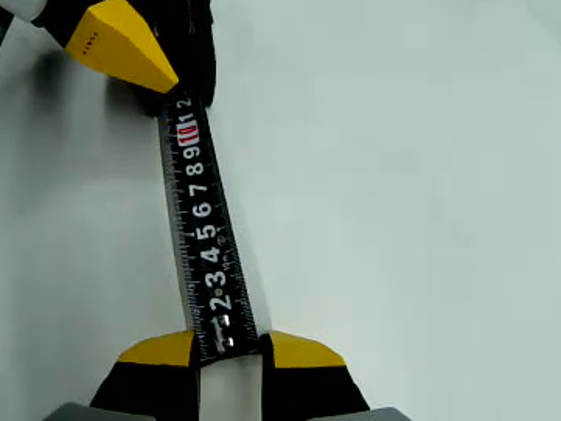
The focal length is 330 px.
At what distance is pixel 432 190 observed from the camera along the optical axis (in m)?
0.16

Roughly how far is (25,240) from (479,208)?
0.809ft

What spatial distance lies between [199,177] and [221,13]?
0.14 metres

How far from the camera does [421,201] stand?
0.16 meters

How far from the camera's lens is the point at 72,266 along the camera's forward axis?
0.13 meters

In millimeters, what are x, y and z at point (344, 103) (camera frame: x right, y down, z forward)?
(37, -59, 177)

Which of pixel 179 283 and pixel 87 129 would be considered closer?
pixel 179 283

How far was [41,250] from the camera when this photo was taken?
5.26 inches

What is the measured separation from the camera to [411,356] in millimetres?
135

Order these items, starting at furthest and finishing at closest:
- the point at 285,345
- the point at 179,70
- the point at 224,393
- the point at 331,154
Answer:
the point at 331,154 > the point at 179,70 > the point at 224,393 > the point at 285,345

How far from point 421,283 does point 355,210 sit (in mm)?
49

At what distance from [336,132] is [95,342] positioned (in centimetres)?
15.8

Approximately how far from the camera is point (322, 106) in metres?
0.17

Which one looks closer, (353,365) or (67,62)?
(353,365)

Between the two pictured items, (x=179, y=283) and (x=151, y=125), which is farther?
(x=151, y=125)

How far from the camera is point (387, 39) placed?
0.662ft

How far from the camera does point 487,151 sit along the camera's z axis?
17.8cm

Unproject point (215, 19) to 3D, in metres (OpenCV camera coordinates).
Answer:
(-0.042, -0.130, 0.195)

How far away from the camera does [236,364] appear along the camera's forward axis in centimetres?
12.8

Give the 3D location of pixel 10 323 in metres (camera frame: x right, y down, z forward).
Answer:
(-0.132, 0.064, 0.118)

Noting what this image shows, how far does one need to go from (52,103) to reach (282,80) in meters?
0.15

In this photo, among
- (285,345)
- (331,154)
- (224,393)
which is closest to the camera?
(285,345)

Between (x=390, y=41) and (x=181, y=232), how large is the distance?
0.625 ft
